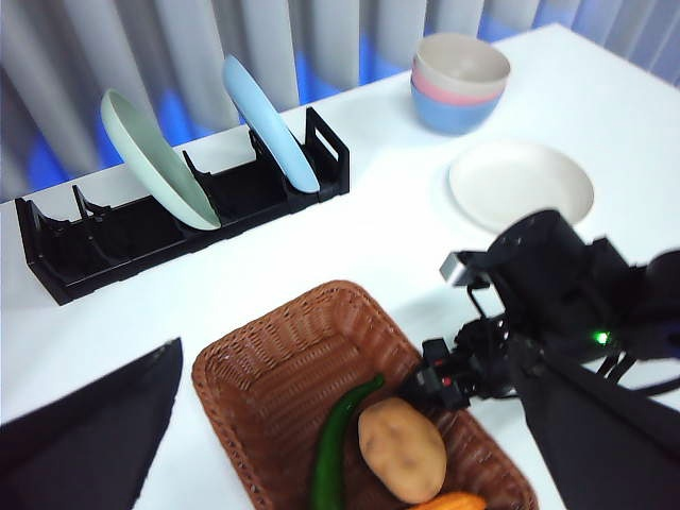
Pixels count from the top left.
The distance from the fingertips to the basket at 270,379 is 421 mm.
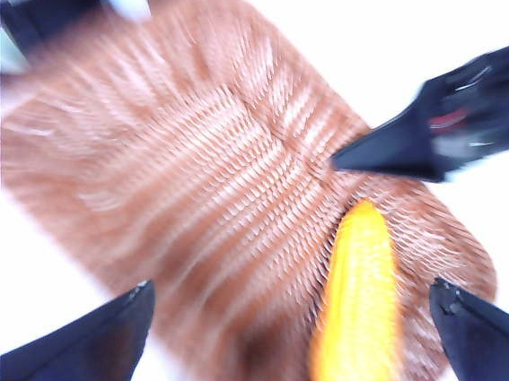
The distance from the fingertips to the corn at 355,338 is 140 mm.
